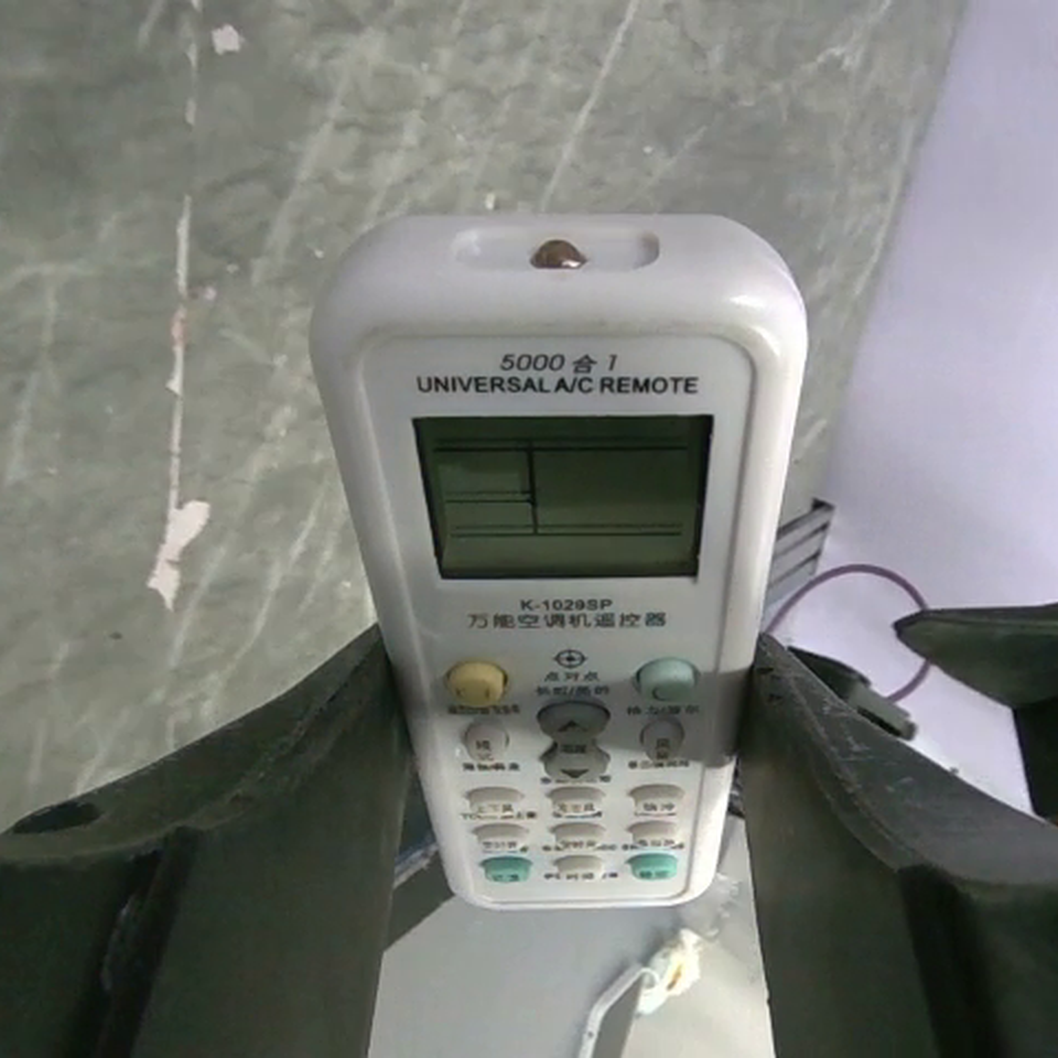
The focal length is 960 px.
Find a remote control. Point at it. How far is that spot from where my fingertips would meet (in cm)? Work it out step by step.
Where the fingertips would meet: pixel (582, 647), depth ≈ 14.9 cm
Remote control: pixel (560, 441), depth ≈ 9.9 cm
Forward = object depth - fingertip depth = 9.9 - 14.9 = -5.0 cm
Right of the fingertips ≈ 0.0 cm
Down from the fingertips ≈ -2.7 cm
Total distance = √(forward² + right² + down²) = √((-5.0)² + 0.0² + (-2.7)²) = 5.7 cm
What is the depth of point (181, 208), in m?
0.231
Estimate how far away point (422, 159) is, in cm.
28.9
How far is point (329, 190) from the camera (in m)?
0.265
